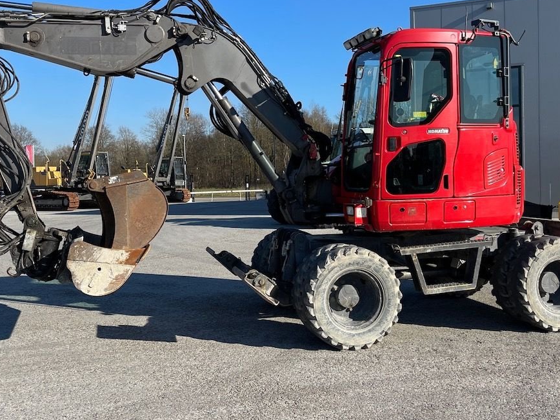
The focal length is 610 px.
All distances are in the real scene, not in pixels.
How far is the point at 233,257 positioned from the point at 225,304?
4.18 feet

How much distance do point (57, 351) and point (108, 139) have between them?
33.6m

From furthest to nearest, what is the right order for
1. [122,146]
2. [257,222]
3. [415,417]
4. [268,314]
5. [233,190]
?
[233,190] > [122,146] > [257,222] > [268,314] > [415,417]

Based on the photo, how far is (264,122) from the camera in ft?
22.4

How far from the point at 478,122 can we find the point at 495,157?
0.43 meters

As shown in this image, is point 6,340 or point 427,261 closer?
point 6,340

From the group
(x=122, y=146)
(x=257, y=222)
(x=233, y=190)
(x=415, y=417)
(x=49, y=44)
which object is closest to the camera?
(x=415, y=417)

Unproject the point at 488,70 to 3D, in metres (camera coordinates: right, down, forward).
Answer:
(2.17, -1.46, 6.31)

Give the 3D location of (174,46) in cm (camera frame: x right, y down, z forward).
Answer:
(-113, -175, 640)

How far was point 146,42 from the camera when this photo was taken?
6275 millimetres

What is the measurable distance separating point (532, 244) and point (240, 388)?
354 centimetres

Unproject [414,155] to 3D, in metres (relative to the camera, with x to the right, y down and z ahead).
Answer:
(1.37, -0.55, 6.20)

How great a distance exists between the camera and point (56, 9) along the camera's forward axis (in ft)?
19.8

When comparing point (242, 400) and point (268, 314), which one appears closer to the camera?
point (242, 400)

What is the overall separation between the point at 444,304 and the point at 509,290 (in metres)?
1.50

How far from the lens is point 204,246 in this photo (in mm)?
14063

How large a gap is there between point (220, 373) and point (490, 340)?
9.38ft

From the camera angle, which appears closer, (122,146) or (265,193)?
(265,193)

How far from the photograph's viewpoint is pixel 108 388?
16.2 ft

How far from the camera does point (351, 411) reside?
4.52 metres

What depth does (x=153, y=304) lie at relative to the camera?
7985 millimetres

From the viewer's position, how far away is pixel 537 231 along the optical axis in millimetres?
7218

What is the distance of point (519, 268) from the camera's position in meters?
6.45
